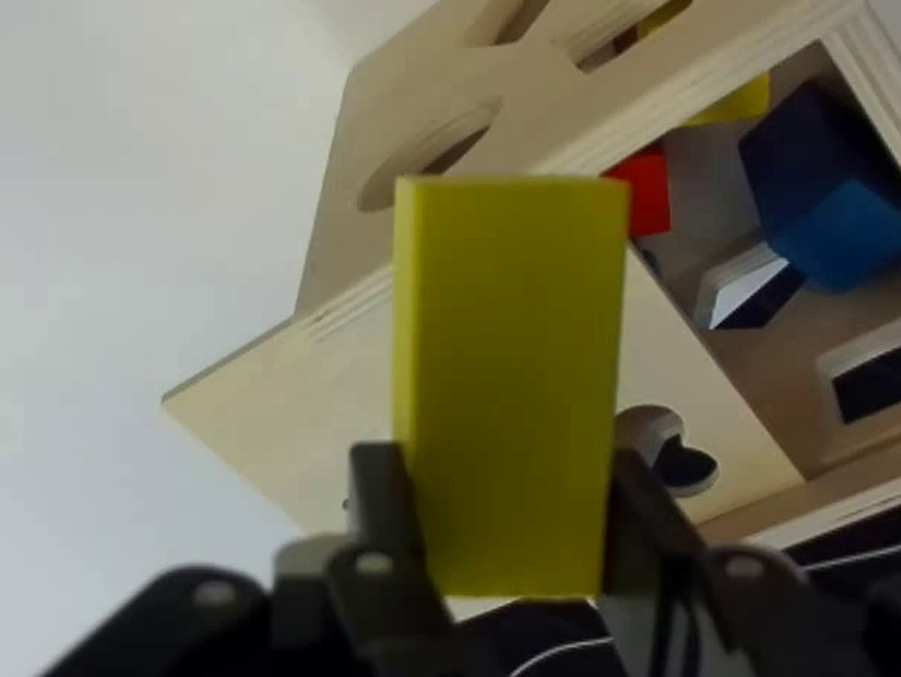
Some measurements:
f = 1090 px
7 cm: is the yellow block at (x=506, y=246) wider than that?
no

Can you estimate how long the yellow block at (x=506, y=246) is? Tell me briefly.
Probably 5.9 cm.

distance camera the yellow block at (x=506, y=246)
Tell me briefly.
Close to 15.0 cm.

